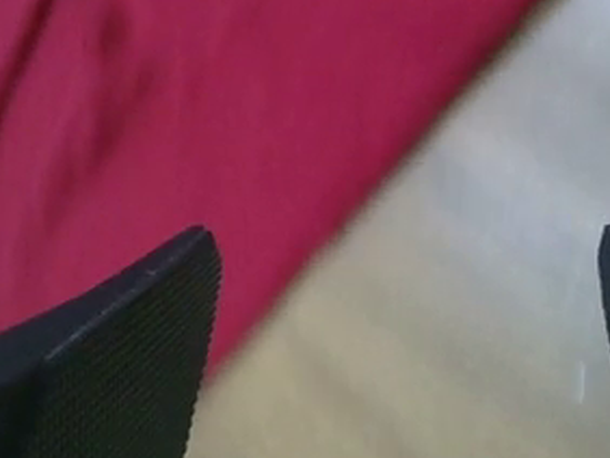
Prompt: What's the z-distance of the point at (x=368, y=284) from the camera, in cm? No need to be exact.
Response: The point at (x=368, y=284) sits about 25 centimetres away.

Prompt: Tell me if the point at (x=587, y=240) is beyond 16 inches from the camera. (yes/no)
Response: No.

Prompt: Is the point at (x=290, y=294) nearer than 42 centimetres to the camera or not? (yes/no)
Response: Yes.

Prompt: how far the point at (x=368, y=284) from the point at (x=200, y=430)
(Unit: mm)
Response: Looks like 103 millimetres.

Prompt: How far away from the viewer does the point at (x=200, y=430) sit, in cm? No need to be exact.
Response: It's about 32 centimetres away.

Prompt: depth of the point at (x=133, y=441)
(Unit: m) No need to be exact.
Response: 0.12 metres.

